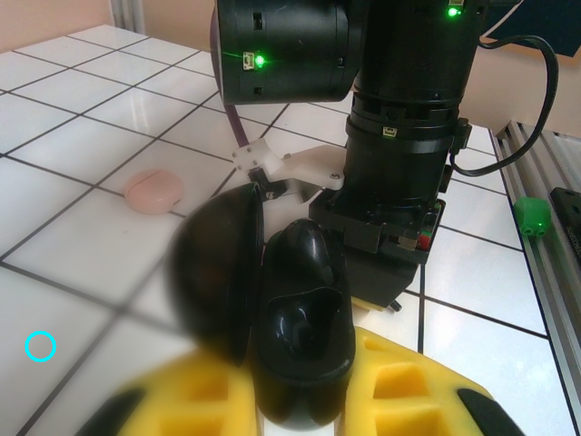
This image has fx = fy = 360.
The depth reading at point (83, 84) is 46.7 centimetres.
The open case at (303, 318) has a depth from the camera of 7.3 centimetres.
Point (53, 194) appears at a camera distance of 30.9 centimetres.
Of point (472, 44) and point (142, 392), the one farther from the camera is point (472, 44).
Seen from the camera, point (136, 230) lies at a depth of 29.4 centimetres.
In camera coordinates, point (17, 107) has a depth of 40.2 centimetres.
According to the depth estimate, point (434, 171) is 19.1 centimetres from the camera.
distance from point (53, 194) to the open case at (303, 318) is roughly 31.8 centimetres
